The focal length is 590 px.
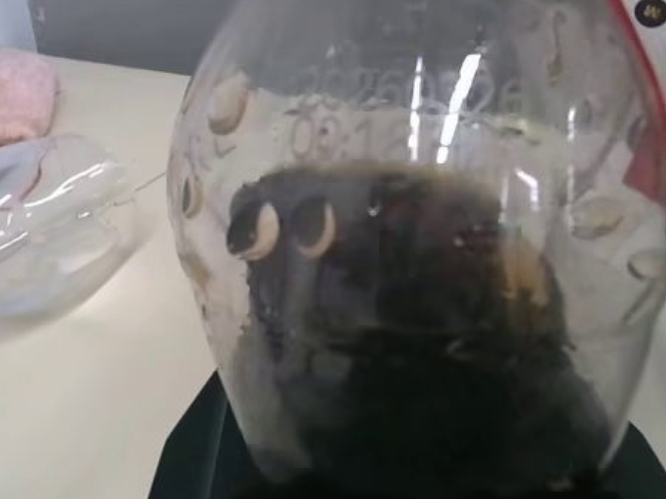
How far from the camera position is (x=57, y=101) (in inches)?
21.21

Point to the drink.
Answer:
(428, 328)

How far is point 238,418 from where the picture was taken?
71mm

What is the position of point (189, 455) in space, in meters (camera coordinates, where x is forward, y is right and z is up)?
(0.064, -0.016, -0.023)

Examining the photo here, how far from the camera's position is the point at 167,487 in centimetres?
6.2

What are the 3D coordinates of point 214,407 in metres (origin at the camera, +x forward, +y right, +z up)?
(0.069, -0.014, -0.019)

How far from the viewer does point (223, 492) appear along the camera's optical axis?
60 mm

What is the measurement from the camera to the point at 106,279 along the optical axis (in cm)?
29.6

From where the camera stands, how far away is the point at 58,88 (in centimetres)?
57.4

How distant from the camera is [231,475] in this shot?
0.062 metres

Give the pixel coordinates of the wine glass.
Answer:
(12, 226)

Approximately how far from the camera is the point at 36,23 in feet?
2.436
